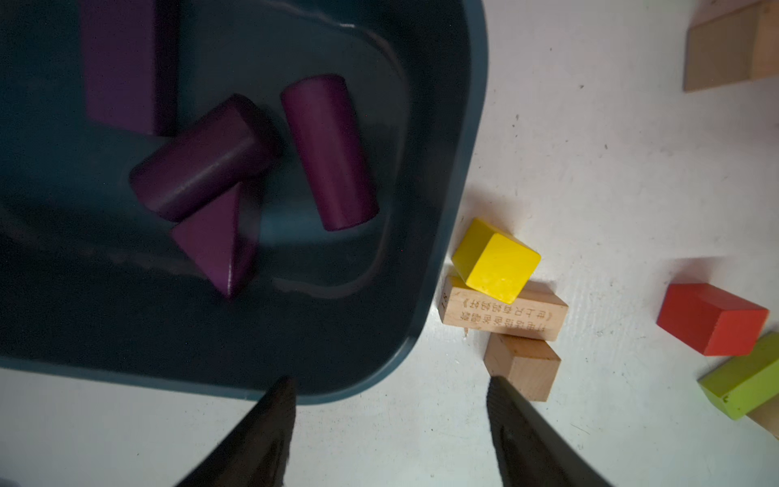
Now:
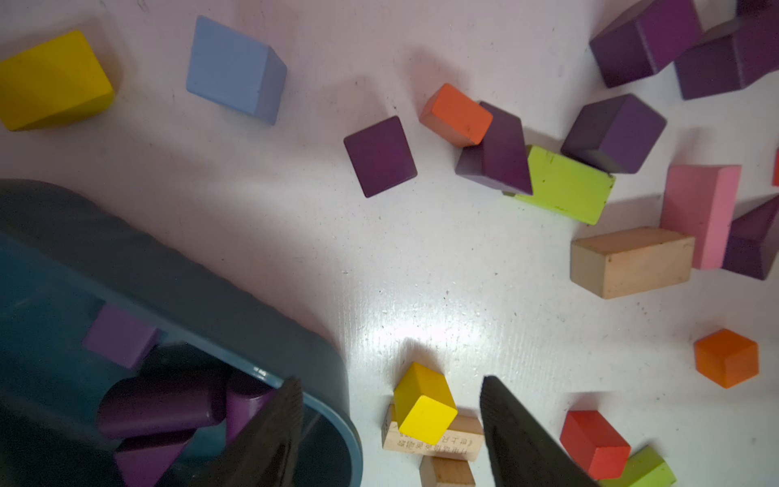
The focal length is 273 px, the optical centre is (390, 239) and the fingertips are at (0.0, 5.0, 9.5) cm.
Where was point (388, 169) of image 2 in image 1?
out of view
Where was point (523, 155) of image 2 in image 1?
out of view
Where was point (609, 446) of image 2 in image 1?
[740, 309]
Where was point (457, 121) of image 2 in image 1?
out of view
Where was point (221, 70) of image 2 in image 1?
out of view
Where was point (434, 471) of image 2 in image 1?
[507, 347]
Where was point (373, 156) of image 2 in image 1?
out of view
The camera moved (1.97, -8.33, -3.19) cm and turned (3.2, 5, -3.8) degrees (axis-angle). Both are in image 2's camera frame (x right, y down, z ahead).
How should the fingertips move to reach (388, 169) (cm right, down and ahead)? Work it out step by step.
Match in image 1: out of view, so can't triangulate
Depth ≈ 13.6 cm
Right of the camera ≈ -0.1 cm
Down from the camera ≈ -3.3 cm
From the fingertips = (right, down, depth) - fingertips = (-0.1, -3.3, 13.6) - (0.0, 5.0, 9.5) = (-0.1, -8.3, 4.1) cm
Between the fingers? no
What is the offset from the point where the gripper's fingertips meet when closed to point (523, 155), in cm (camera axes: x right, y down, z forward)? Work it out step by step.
Match in image 1: out of view, so can't triangulate
Depth ≈ 14.6 cm
Right of the camera ≈ 7.1 cm
Down from the camera ≈ -4.2 cm
From the fingertips = (right, down, depth) - fingertips = (7.1, -4.2, 14.6) - (0.0, 5.0, 9.5) = (7.1, -9.2, 5.1) cm
Between the fingers? no
